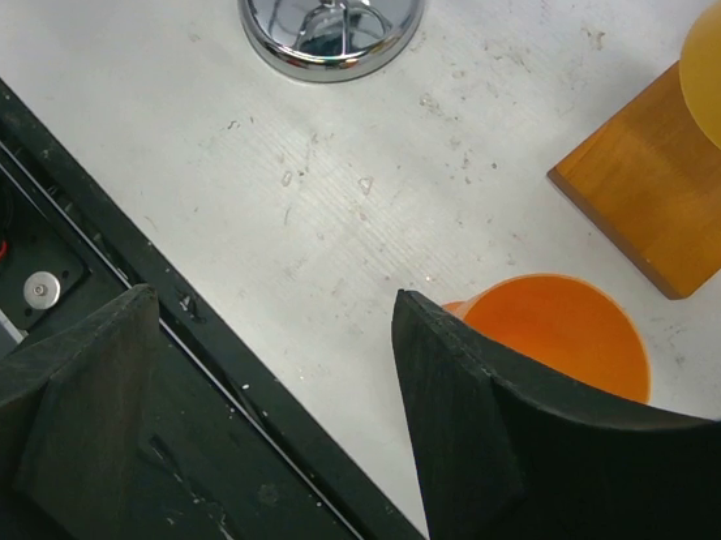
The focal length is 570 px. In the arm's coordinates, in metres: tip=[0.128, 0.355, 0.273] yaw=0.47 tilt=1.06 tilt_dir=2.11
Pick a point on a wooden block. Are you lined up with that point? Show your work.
Wooden block: pixel (677, 201)
Where the gripper would land if lowered straight down: (324, 318)
Gap right in the image ~ 0.239 m
Gap up in the image ~ 0.076 m
Image right, in the arm's axes = (cos(yaw), sin(yaw)) = (cos(0.47), sin(0.47)) = (0.892, 0.453)
Image up, in the arm's axes = (-sin(yaw), cos(yaw)) = (-0.453, 0.892)
Move = gap right * image right + gap up * image up = 0.239 * (0.892, 0.453) + 0.076 * (-0.453, 0.892) = (0.179, 0.176) m
Goal = tip + move = (0.128, 0.355) + (0.179, 0.176) = (0.307, 0.531) m
Distance to move = sqrt(0.179**2 + 0.176**2) = 0.251 m
Lined up (within 0.02 m)? 0.251 >= 0.02, so no
